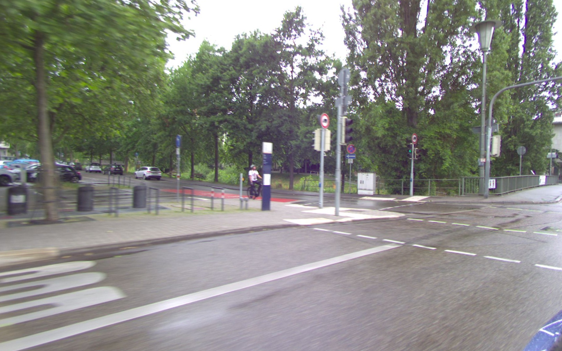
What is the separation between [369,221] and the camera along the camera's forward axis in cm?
1000

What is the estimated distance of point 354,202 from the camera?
1617 cm

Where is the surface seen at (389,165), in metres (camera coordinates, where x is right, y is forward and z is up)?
(7.13, 21.11, 0.63)

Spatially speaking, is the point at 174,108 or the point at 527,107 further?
the point at 527,107

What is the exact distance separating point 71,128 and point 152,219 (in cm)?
2091

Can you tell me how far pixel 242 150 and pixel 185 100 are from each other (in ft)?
22.5

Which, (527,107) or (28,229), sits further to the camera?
(527,107)

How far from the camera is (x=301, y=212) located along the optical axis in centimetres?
1163

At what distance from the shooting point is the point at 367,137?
20.8 meters

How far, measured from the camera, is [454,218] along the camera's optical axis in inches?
412

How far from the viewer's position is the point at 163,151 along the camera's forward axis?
31720 millimetres

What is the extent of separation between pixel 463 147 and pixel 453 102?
2.69 m

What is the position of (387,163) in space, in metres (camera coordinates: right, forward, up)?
(6.93, 20.95, 0.76)

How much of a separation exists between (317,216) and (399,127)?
11555 mm

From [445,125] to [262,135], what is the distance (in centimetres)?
1395

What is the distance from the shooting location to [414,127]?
64.1ft

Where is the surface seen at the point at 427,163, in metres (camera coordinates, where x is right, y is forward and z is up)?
(8.85, 19.44, 0.70)

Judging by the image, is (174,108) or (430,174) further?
(174,108)

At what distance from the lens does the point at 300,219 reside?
972 cm

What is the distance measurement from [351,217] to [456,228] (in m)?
2.90

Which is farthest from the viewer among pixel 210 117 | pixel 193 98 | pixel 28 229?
pixel 193 98

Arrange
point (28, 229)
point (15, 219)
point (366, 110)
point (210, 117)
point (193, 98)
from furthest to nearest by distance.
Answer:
point (193, 98) > point (210, 117) > point (366, 110) > point (15, 219) > point (28, 229)

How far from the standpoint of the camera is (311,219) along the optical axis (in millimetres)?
9916
